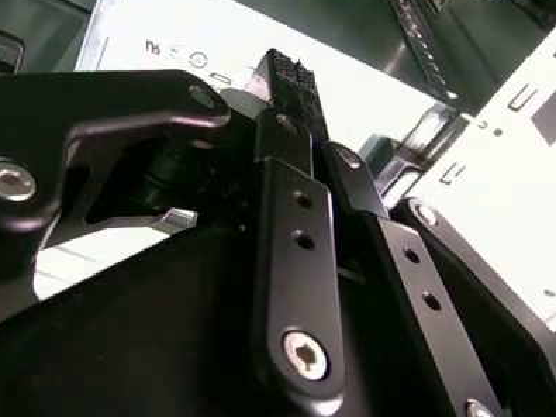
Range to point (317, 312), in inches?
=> 3.1 in
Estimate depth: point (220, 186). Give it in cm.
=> 11.9 cm
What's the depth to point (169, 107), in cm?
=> 10.8 cm
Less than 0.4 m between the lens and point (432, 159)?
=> Yes
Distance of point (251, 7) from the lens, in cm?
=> 19.4 cm
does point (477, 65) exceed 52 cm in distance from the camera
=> No
